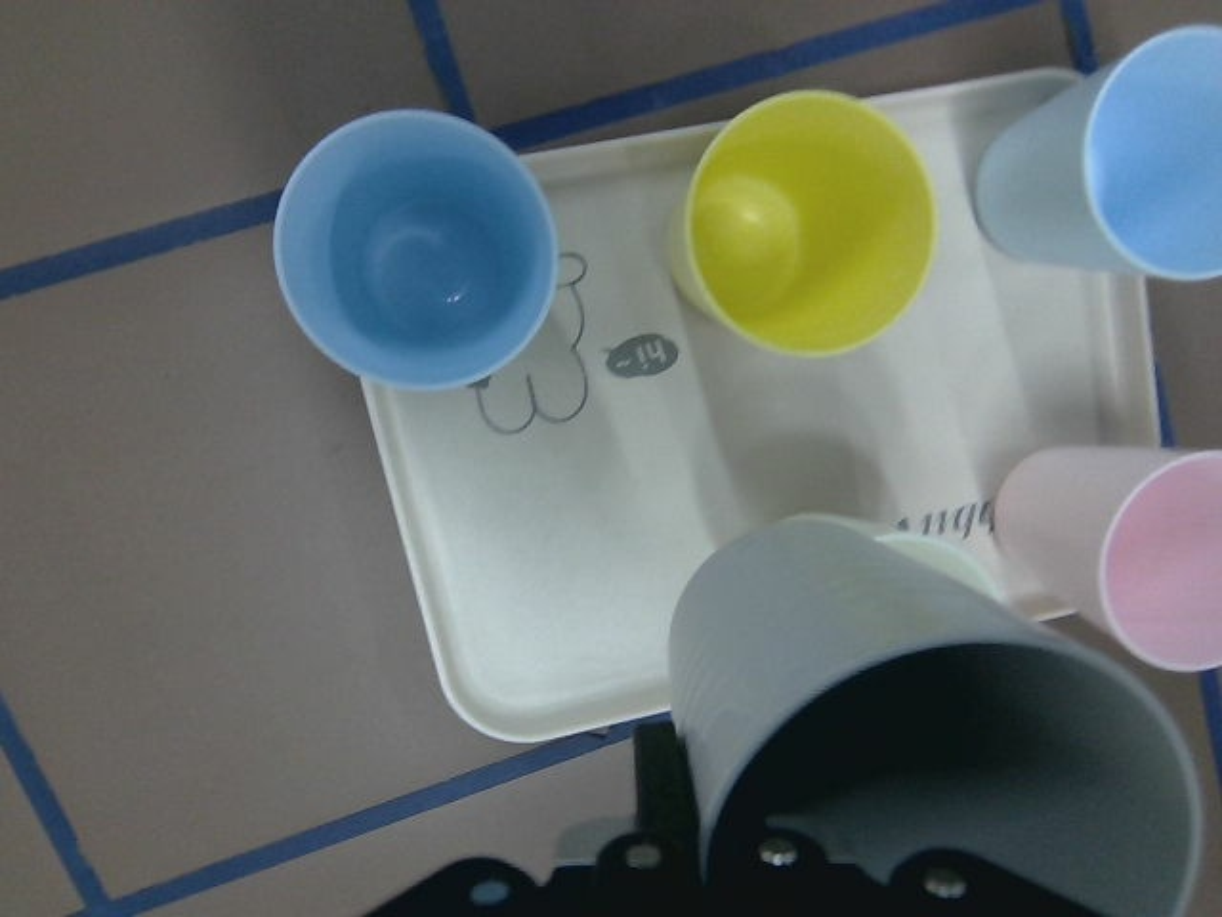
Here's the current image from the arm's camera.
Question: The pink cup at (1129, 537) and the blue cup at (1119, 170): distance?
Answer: 137 millimeters

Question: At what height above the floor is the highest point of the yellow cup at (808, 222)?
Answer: 86 millimeters

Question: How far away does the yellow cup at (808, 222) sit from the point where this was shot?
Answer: 318 millimeters

